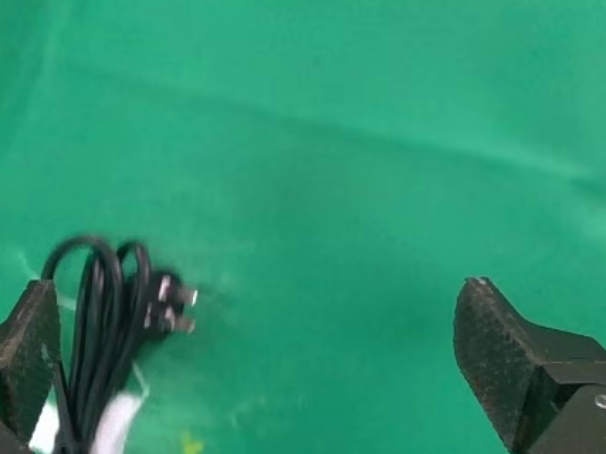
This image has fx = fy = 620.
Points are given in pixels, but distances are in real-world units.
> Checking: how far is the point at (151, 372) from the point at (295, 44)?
roughly 19.5 centimetres
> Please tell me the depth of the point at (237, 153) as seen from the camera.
roughly 33.7 centimetres
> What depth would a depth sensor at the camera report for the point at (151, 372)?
roughly 32.0 centimetres
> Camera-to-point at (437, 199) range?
roughly 33.5 centimetres
